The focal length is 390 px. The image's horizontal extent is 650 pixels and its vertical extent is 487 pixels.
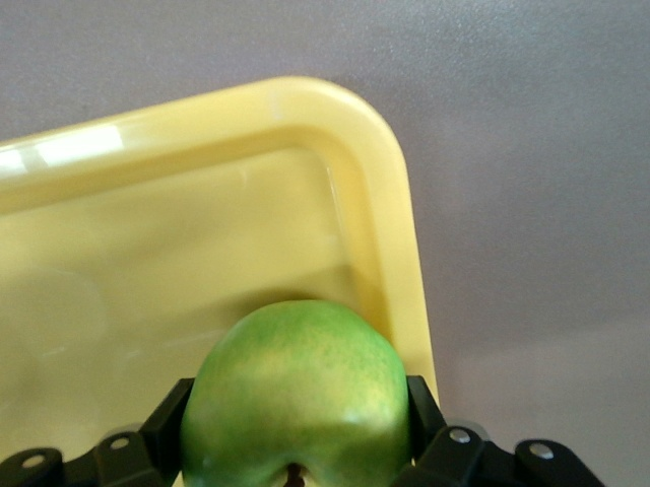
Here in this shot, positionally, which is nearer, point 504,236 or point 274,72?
point 274,72

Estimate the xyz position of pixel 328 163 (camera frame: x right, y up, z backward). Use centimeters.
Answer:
(0.0, 3.1, -14.8)

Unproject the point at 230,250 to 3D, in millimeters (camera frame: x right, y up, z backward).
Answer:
(-40, -2, -162)

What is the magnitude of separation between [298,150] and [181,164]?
4.3 centimetres

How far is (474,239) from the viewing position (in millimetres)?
172

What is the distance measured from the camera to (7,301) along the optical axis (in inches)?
6.46

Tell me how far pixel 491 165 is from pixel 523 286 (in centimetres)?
6.1

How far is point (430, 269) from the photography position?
176 millimetres

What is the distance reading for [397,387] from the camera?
12.4cm

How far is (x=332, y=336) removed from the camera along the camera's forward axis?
0.12 meters

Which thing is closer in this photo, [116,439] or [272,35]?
[116,439]

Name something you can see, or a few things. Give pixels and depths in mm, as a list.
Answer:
- tray (391, 203): 133 mm
- green apple (295, 379): 111 mm

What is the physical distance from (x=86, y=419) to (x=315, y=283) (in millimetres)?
132

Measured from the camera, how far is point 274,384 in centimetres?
11.0

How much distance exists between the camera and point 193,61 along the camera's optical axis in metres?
0.14

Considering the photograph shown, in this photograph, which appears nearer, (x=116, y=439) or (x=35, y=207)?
(x=116, y=439)

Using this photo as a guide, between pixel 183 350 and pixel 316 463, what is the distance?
0.09 meters

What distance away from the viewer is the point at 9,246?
0.16 m
